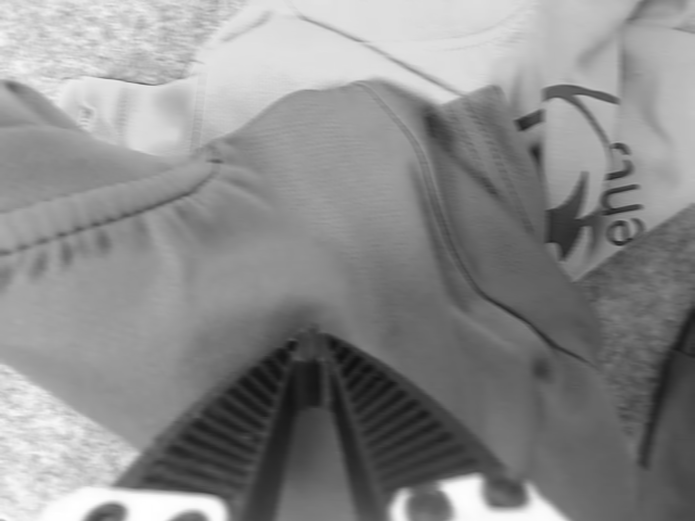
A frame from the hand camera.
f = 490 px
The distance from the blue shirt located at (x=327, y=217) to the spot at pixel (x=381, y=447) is 3 inches.
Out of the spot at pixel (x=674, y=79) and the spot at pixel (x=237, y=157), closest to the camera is the spot at pixel (x=237, y=157).
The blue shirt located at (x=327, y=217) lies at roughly 6 inches from the camera.
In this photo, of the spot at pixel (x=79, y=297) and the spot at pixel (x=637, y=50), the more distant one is the spot at pixel (x=637, y=50).
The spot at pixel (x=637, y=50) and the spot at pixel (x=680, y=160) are 2 inches apart.
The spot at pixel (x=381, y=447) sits 3 inches from the camera.
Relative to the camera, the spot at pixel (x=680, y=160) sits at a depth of 7 inches.
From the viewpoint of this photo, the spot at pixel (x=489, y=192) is 6 inches away.
